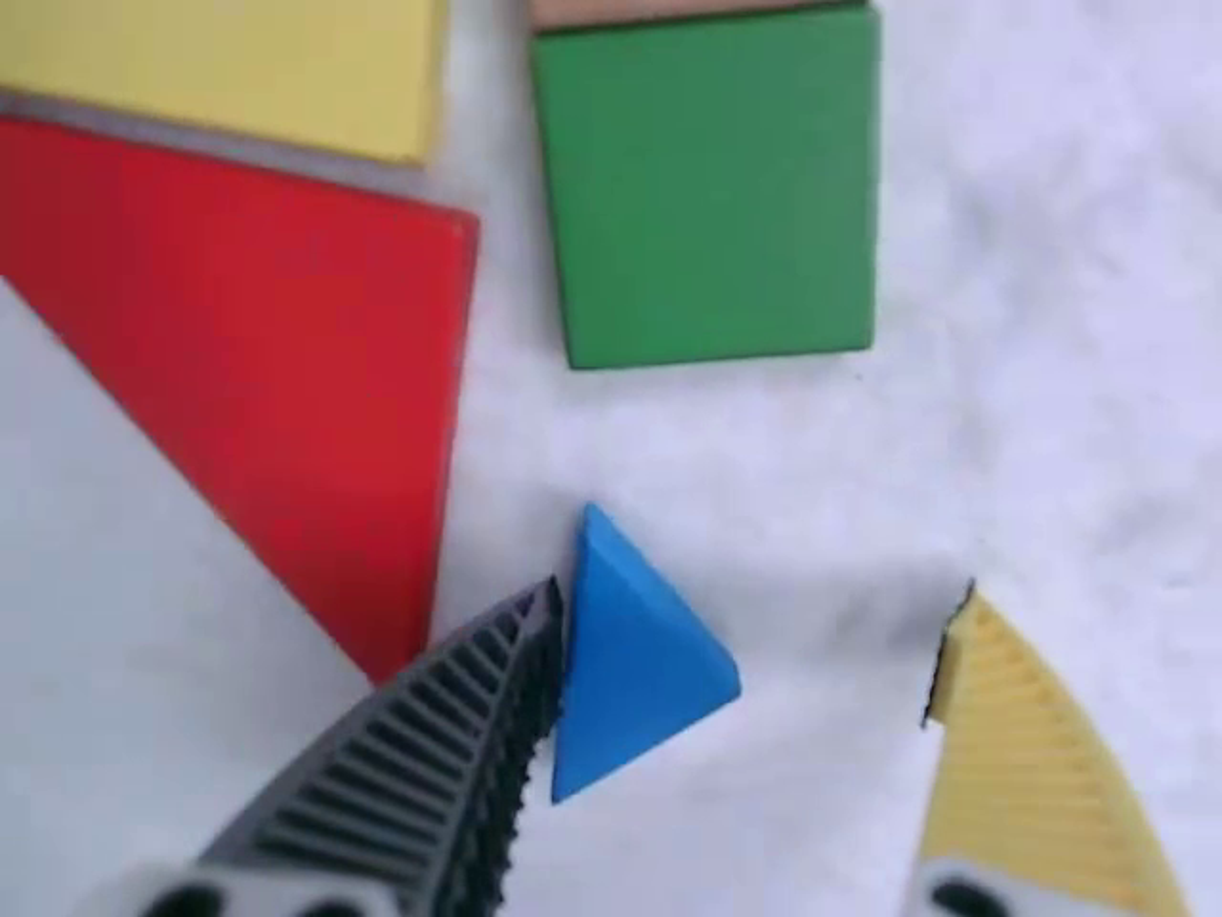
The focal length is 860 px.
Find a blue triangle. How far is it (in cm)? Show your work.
Position in the image: (631, 658)
Endpoints: (567, 653), (738, 672)
Apparent size = √((738 - 567)² + (672 - 653)²) = 172 px
Actual size ≈ 2.3 cm
Distance from the camera = focal length · actual size / apparent size = 860 · 2.3 / 172 = 11.5 cm
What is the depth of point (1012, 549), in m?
0.12
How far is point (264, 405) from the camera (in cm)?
10.6
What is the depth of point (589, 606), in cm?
11.3
